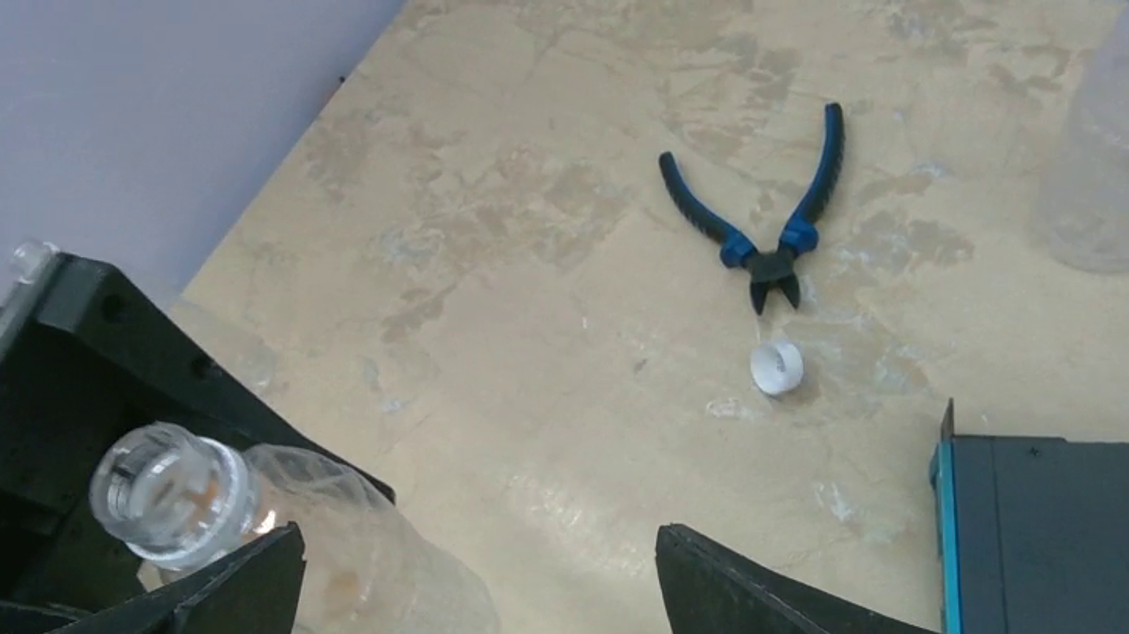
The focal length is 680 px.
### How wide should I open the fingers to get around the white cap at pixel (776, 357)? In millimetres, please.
27 mm wide.

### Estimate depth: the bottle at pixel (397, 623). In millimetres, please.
Looks like 210 mm.

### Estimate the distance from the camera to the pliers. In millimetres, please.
Estimated at 406 mm.

